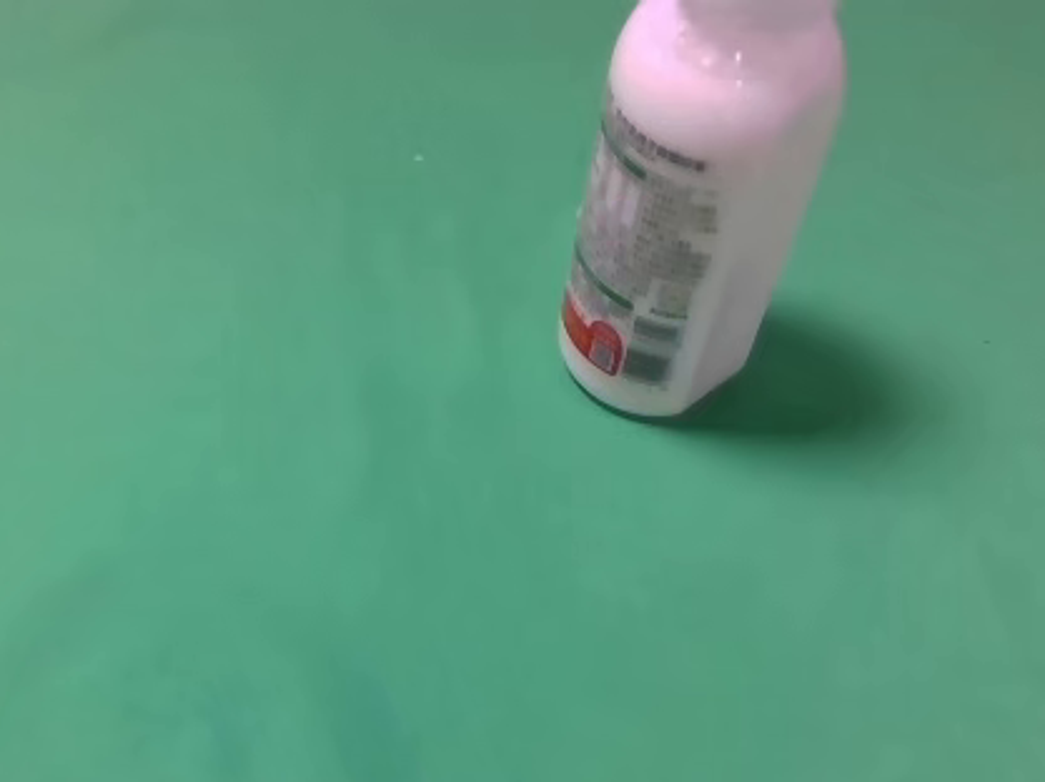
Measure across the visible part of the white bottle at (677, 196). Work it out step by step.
Real size: about 5.3 cm
Edge pixels: (593, 179), (797, 221)
Apparent size = sqrt((797 - 593)^2 + (221 - 179)^2) = 208 px
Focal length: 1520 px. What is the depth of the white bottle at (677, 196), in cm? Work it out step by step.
Depth = focal length * real size / apparent size = 1520 * 5.3 / 208 = 38.7 cm
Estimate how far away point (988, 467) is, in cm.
44.9
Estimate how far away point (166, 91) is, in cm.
52.1
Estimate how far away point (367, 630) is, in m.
0.409
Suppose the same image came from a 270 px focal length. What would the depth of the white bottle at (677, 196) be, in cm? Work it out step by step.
Depth = focal length * real size / apparent size = 270 * 5.3 / 208 = 6.9 cm
